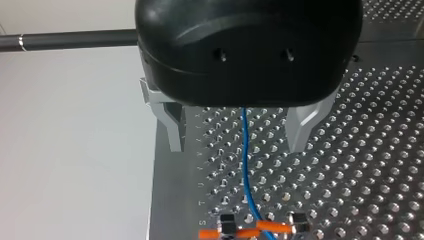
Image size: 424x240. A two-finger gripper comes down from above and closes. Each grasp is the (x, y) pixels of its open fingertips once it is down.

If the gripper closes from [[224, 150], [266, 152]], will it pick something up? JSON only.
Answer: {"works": true}

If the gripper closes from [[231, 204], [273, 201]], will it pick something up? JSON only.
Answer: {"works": false, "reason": "slips"}

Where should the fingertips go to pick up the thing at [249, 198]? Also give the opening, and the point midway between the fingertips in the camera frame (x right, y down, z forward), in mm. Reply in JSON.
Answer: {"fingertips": [[232, 158], [258, 157]], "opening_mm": 27, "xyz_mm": [32, 31, 328]}

